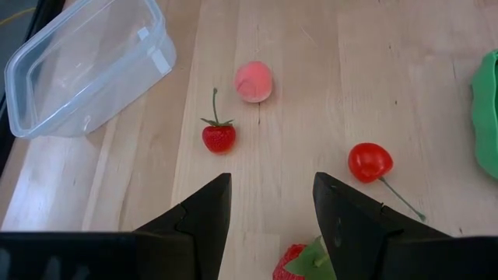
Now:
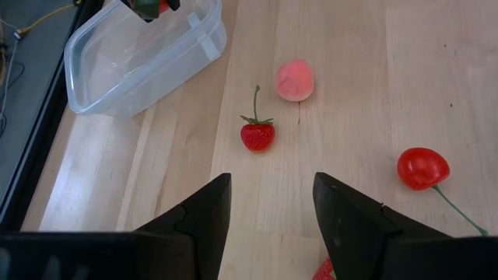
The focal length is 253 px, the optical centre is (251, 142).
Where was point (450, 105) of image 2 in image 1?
[395, 102]
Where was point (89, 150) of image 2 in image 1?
[51, 159]
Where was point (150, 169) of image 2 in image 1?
[114, 175]
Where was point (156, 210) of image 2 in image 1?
[121, 214]
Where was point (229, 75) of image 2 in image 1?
[192, 78]
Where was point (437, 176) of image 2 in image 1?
[382, 168]
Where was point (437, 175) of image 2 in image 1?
[382, 167]
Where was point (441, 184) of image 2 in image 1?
[386, 176]
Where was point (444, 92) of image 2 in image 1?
[390, 90]
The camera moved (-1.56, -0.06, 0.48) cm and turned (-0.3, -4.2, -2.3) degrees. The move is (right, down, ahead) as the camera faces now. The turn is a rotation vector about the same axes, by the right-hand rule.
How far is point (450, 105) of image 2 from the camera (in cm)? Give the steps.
In image 1: (395, 102)
Lens distortion: small
Corrected for the turn = (395, 102) rotated by (0.3, 4.2, 2.3) degrees = (422, 105)
Shift in x = 422 - 450 = -28 px
Pixels from centre = 422 - 251 = 171 px
Depth = (focal length * move right - pixels from centre * move ahead) / shift = (253 * (-1.56) - 171 * 0.48) / (-28) = (-394.68 - 82.08) / (-28) = -476.76 / (-28) = 17.0 cm
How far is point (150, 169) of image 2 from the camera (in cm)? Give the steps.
In image 1: (114, 175)
Lens distortion: small
Corrected for the turn = (114, 175) rotated by (0.3, 4.2, 2.3) degrees = (136, 168)
Shift in x = 136 - 150 = -14 px
Pixels from centre = 136 - 251 = -115 px
Depth = (focal length * move right - pixels from centre * move ahead) / shift = (253 * (-1.56) - (-115) * 0.48) / (-14) = (-394.68 - (-55.2)) / (-14) = -339.48 / (-14) = 24.2 cm
